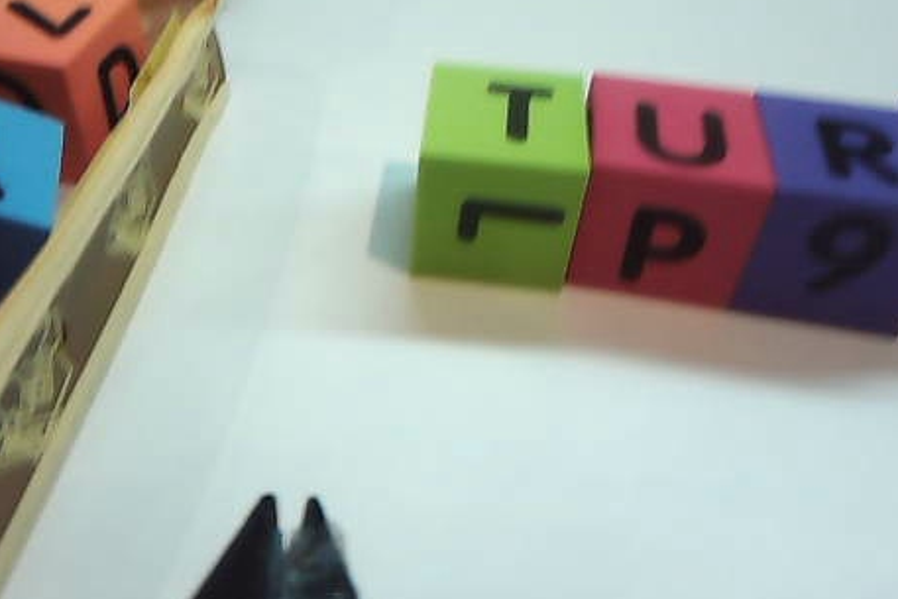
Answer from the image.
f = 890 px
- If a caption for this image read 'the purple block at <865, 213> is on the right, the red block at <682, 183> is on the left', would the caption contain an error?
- No.
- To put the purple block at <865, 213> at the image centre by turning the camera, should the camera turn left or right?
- Right.
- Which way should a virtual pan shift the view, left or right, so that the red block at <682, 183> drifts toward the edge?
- Left.
